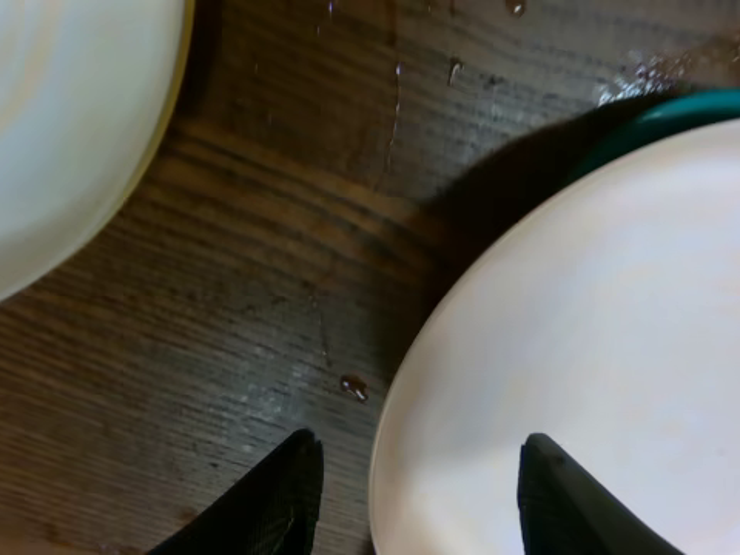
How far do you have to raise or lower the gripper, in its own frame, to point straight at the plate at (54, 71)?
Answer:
up 6.4 centimeters
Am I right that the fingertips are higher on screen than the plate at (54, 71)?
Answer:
nope
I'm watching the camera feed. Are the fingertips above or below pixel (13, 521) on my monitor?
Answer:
above
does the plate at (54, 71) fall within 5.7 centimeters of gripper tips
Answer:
nope
